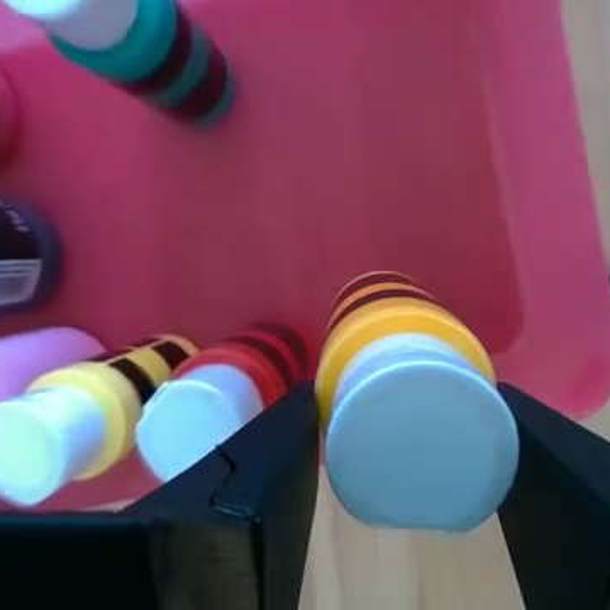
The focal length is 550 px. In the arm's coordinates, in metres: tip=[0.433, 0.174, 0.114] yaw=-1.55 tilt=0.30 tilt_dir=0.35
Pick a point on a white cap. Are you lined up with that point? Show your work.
White cap: at (353, 449)
Going straight down, the gripper lands at: (399, 406)
Gap right in the picture ≈ -0.006 m
Gap up in the picture ≈ 0.002 m
Picture right, in the arm's axes = (cos(yaw), sin(yaw)) = (cos(-1.55), sin(-1.55)) = (0.021, -1.000)
Picture up, in the arm's axes = (-sin(yaw), cos(yaw)) = (1.000, 0.021)
Move = gap right * picture right + gap up * picture up = -0.006 * (0.021, -1.000) + 0.002 * (1.000, 0.021) = (0.002, 0.006) m
New position = tip + move = (0.433, 0.174) + (0.002, 0.006) = (0.435, 0.180) m
Length of the move = sqrt(0.002^2 + 0.006^2) = 0.006 m
Lined up (within 0.02 m)? 0.006 < 0.02, so yes
